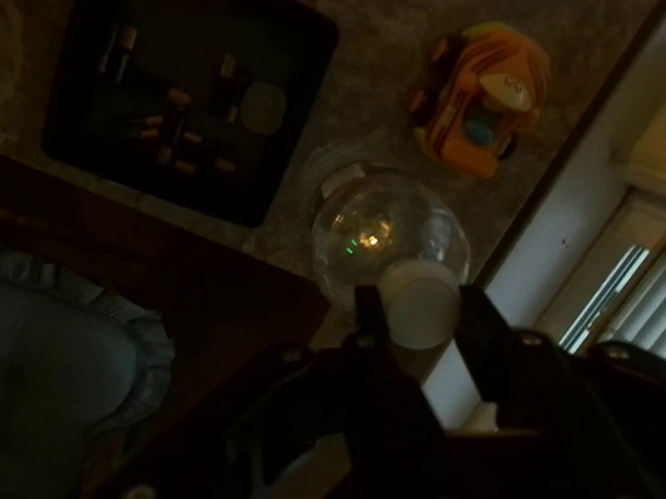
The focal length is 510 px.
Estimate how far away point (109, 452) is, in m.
0.686
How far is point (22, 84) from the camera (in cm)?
39.7
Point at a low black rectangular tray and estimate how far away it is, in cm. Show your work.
Location: (174, 34)
Opposite edges: (65, 39), (303, 127)
Size in pixels = √((303 − 65)² + (127 − 39)²) = 254 px
Actual size ≈ 17.4 cm
Distance from the camera = focal length × actual size / size in pixels = 510 × 17.4 / 254 = 34.9 cm
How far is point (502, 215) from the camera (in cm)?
49.6
